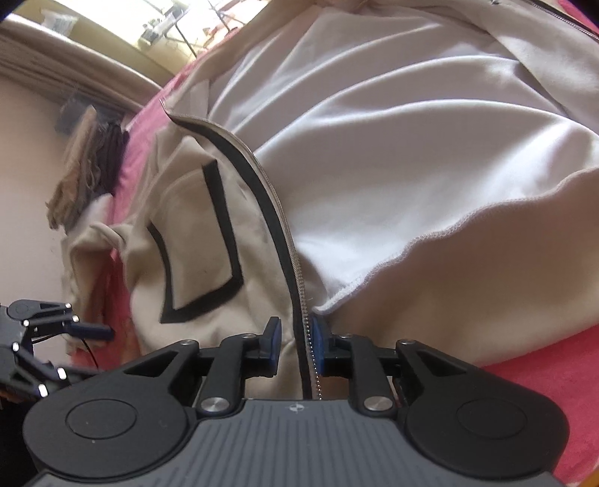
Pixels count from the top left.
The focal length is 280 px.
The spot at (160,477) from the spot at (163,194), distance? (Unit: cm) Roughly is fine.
29 cm
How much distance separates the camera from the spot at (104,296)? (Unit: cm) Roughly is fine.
42 cm
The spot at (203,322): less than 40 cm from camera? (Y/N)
Y
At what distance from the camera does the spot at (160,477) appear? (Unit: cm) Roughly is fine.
3 cm
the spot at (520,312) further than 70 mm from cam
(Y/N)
Y
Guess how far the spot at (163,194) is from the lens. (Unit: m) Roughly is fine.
0.28 m
